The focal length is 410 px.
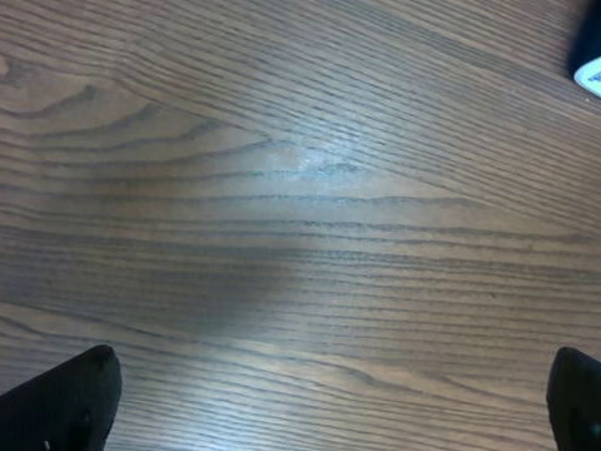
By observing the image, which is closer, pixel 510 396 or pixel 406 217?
pixel 406 217

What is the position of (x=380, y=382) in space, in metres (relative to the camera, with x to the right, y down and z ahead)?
(0.053, 0.104, 0.266)

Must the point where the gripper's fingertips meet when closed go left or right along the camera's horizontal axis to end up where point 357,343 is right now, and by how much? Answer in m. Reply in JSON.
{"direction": "right", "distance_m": 0.031}

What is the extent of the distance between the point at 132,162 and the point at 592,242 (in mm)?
314

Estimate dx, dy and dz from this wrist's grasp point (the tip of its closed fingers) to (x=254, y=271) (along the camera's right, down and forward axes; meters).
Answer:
(-0.032, -0.007, 0.148)

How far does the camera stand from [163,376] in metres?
0.242

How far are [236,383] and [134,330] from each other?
0.067m

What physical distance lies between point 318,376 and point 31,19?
250 millimetres

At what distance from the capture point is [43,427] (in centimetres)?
6.8

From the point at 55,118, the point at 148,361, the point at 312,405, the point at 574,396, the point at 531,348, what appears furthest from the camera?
the point at 531,348

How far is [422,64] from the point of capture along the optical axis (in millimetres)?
245

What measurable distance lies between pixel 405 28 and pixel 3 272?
0.261 m

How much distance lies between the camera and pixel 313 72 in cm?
23.5

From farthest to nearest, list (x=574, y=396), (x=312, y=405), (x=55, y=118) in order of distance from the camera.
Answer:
(x=312, y=405)
(x=55, y=118)
(x=574, y=396)

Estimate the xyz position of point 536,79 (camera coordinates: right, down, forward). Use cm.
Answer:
(15.7, -9.7, 25.9)

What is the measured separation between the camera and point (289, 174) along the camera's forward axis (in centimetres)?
24.0

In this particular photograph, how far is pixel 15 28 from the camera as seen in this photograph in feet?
0.684

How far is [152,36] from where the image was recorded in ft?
0.718

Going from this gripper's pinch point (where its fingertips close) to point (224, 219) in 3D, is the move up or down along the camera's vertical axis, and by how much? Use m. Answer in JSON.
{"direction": "up", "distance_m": 0.037}

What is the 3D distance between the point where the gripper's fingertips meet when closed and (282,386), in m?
0.174

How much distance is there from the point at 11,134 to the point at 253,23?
137 mm

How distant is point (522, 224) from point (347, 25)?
0.175 meters

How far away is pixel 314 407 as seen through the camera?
26.1 cm

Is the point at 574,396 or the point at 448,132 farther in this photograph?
the point at 448,132

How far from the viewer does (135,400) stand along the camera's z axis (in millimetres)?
241

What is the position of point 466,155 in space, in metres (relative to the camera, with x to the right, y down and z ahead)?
(0.108, -0.045, 0.257)
